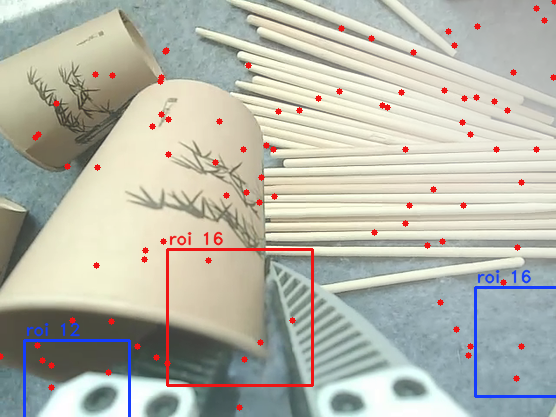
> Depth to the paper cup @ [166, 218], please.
9.7cm
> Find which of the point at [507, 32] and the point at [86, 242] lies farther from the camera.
the point at [507, 32]
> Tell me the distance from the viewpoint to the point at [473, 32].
23.3cm
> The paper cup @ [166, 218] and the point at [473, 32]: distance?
22.4cm
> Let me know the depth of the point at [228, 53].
26.2cm
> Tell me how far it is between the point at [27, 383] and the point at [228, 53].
27.0cm
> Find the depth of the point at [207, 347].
9.4cm
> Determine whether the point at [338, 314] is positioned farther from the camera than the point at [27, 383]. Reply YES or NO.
NO
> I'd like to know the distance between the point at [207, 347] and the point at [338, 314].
3.3cm
